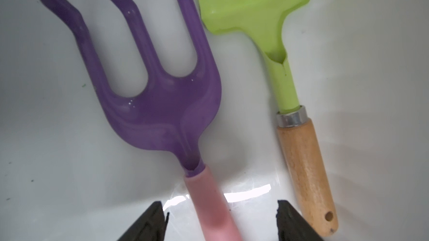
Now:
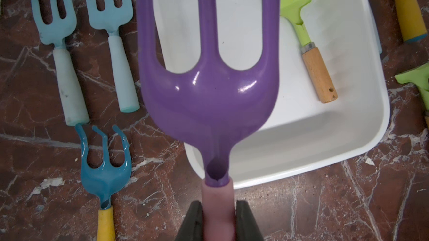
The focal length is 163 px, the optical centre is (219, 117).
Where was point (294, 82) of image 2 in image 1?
[256, 182]
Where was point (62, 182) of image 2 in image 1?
out of view
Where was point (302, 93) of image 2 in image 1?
[269, 202]
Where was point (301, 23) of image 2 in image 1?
[281, 59]
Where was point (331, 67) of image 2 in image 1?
[333, 158]
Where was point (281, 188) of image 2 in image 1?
out of view
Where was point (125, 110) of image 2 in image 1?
out of view
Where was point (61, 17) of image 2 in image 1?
out of view
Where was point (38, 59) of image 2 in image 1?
out of view
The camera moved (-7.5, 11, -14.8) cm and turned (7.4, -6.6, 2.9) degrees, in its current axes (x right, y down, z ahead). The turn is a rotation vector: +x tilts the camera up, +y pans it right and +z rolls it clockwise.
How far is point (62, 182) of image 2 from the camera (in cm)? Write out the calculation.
Same point in image 1: out of view, so can't triangulate
Estimated depth ≈ 23.7 cm
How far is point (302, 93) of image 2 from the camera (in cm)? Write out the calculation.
Same point in image 1: (269, 202)
Lens distortion: small, but non-square pixels can throw off triangulation
Estimated depth ≈ 26.0 cm
